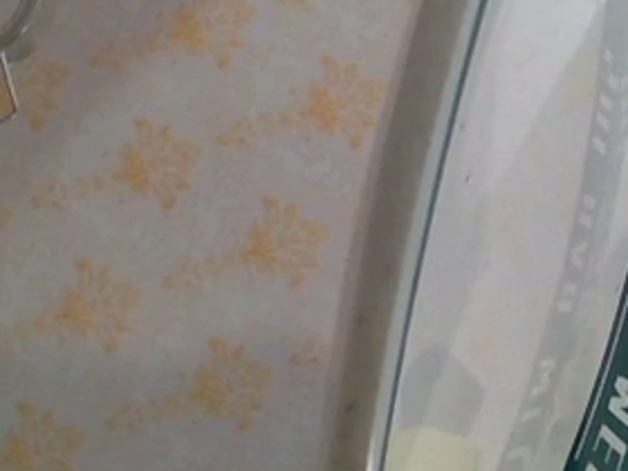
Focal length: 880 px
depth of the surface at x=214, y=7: 549 millimetres
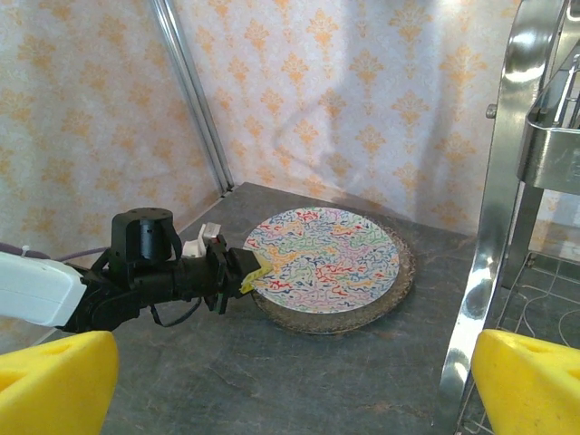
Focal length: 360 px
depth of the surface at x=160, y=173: 806 millimetres
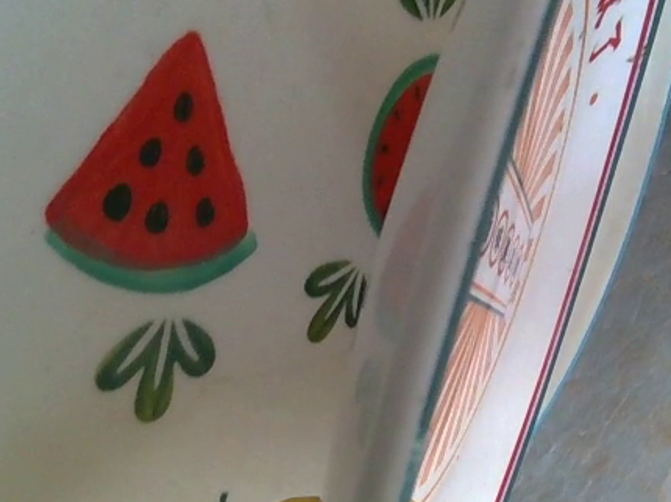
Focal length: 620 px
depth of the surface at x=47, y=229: 78 millimetres
